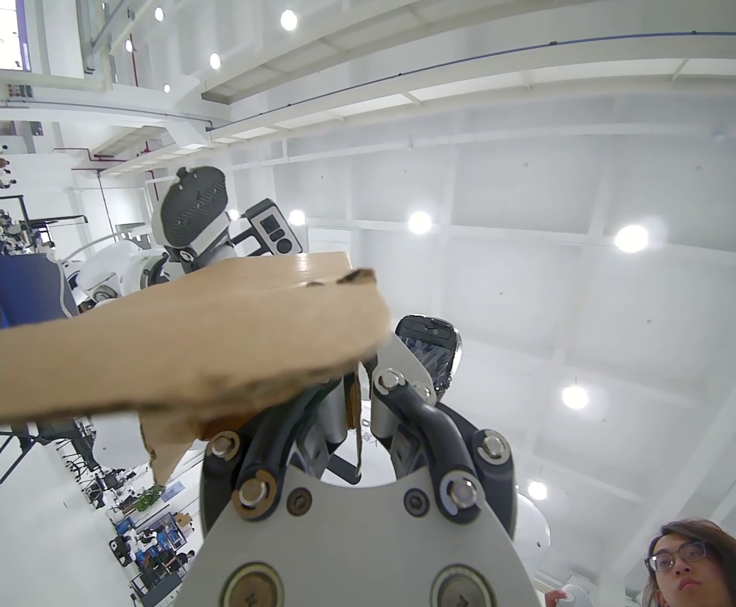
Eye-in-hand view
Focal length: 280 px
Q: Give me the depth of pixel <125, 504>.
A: 557 centimeters
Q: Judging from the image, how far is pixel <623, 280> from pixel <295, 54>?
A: 703 centimeters
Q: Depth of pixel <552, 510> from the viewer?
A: 543 centimeters
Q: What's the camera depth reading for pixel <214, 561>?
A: 5 centimeters
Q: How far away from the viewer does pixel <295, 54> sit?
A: 491 centimeters
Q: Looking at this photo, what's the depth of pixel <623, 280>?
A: 426 centimeters
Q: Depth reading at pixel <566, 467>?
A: 519 centimeters
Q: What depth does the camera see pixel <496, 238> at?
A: 506 centimeters
